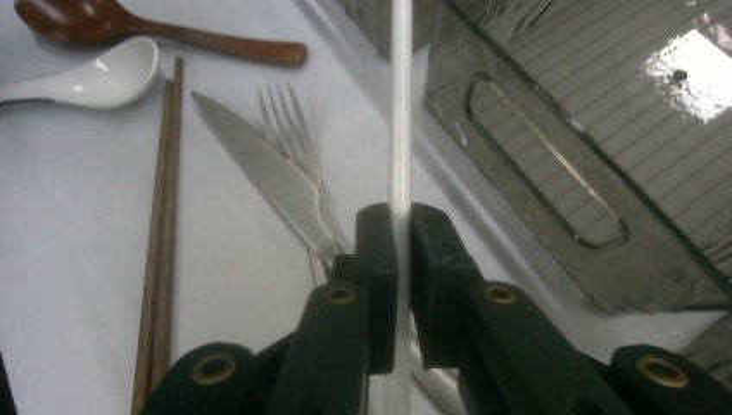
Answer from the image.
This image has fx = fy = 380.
Input: How far does the camera sit from the knife @ <261, 173>? In millimetres, please. Tell me briefly.
Output: It's about 195 mm away.
Input: Find the depth of the wooden spoon @ <130, 26>. In millimetres, please. Tell me briefly.
Output: Maybe 231 mm.
Input: how far away is pixel <137, 396> from the camera in this shot
In millimetres, please. Tell me briefly.
Output: Somewhere near 168 mm.
